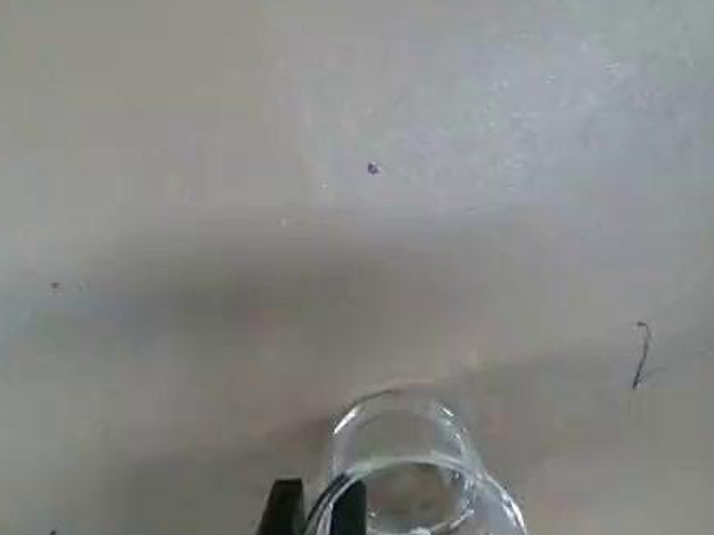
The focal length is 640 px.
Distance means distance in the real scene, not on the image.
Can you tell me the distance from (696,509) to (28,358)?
8.30 inches

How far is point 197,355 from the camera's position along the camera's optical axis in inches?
7.67

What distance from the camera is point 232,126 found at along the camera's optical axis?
0.188 m

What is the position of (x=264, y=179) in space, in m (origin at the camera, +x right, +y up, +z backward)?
(-0.027, 0.026, -0.189)

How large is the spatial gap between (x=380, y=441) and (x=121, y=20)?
0.145 meters

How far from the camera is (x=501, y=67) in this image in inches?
7.20

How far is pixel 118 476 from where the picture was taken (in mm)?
200

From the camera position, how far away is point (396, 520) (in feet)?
0.656

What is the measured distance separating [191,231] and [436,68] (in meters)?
0.085

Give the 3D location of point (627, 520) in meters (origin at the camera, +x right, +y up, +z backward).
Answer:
(0.083, -0.078, -0.194)

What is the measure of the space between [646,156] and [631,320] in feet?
0.157

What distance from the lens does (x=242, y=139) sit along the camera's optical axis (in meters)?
0.188

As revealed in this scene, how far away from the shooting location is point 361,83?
7.28 inches

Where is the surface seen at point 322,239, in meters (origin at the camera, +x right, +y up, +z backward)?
(-0.010, 0.008, -0.190)

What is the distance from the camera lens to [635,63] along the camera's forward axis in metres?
0.181

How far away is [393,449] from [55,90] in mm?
146

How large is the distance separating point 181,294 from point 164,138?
0.152 ft

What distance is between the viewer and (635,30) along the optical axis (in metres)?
0.180
